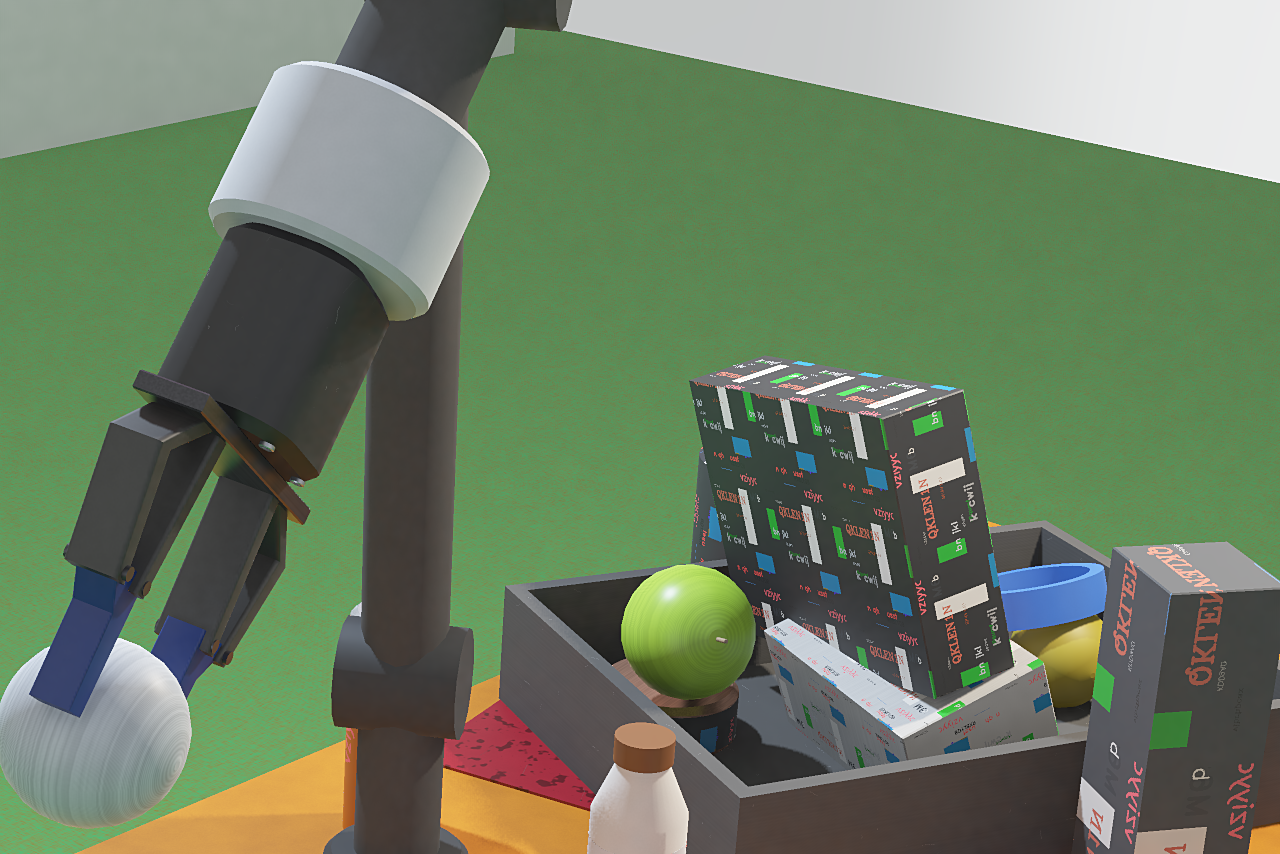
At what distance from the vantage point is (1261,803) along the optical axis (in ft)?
5.009

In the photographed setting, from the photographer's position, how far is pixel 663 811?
127.7 centimetres

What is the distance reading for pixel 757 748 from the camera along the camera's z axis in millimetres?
1577

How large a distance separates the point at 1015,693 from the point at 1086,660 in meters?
0.162

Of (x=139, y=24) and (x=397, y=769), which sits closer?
(x=397, y=769)

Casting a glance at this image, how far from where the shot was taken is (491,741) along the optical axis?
1.568 m

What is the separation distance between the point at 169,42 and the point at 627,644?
4701mm

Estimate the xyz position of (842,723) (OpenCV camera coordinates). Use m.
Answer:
(0.118, 0.172, 1.530)

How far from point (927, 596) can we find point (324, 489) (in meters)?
2.456

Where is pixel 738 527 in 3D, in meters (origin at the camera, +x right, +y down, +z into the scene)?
(0.060, 0.062, 1.613)

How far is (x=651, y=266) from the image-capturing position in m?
5.140

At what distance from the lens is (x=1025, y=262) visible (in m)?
5.372

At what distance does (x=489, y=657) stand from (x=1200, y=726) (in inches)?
78.37

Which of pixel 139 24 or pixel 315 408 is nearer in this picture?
pixel 315 408

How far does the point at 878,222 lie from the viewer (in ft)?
18.409

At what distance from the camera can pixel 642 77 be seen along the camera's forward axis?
6.961 m

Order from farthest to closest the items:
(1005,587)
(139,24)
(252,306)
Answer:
(139,24) → (1005,587) → (252,306)
